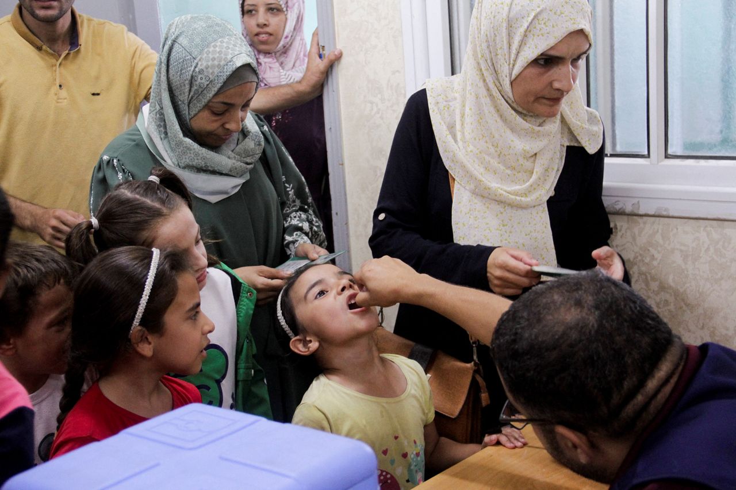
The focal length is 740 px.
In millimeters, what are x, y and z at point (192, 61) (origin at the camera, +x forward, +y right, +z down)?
(2102, -500, -524)

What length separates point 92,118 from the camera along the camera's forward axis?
2.66 m

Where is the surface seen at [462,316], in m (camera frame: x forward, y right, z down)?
(1.72, 0.22, 0.17)

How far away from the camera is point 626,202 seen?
2330 millimetres

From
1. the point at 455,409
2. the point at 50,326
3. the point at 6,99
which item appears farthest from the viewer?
the point at 6,99

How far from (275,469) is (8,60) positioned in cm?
241

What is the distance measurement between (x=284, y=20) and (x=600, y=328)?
2452 mm

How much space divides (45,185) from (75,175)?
10cm

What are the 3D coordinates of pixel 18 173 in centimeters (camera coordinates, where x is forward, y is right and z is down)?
(257, -122, -25)

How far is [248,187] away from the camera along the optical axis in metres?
2.27

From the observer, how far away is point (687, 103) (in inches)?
89.9

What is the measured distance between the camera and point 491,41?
2.07 metres

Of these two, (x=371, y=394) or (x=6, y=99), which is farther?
(x=6, y=99)

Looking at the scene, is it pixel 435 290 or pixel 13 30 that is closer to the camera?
pixel 435 290

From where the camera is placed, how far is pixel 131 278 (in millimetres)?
1579

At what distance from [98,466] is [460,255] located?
141 cm

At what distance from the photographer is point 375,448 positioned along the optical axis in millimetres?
1835

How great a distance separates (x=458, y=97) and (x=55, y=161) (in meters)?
1.43

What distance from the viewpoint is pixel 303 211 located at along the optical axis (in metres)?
2.41

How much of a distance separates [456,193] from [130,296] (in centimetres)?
99

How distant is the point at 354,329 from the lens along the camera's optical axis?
1943 millimetres

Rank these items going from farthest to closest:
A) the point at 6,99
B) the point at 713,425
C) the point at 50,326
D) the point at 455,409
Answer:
the point at 6,99 > the point at 455,409 > the point at 50,326 > the point at 713,425

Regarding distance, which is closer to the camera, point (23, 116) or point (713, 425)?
point (713, 425)
